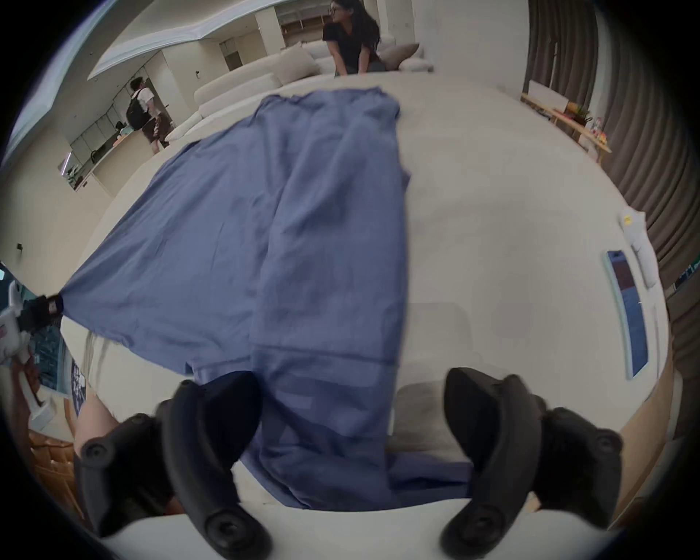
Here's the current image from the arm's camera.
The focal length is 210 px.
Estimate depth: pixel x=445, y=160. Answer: 18.1 cm
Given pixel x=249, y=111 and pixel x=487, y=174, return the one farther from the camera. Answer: pixel x=249, y=111
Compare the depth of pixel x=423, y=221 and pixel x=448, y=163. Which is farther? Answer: pixel x=448, y=163
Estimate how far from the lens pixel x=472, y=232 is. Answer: 13.9 cm
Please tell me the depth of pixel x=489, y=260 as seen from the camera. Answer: 12.8 cm
